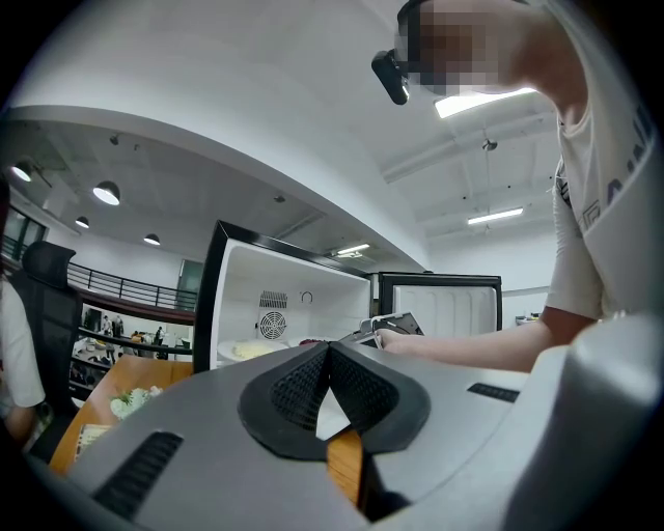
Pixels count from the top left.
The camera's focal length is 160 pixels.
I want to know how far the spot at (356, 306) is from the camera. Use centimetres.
45.0 cm.
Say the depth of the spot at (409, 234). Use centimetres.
327.4 cm.
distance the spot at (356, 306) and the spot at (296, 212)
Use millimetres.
3094 mm.
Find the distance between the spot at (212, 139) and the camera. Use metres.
0.773 m.
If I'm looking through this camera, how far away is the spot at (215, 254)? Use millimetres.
179 mm.
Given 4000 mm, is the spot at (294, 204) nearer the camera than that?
Yes.
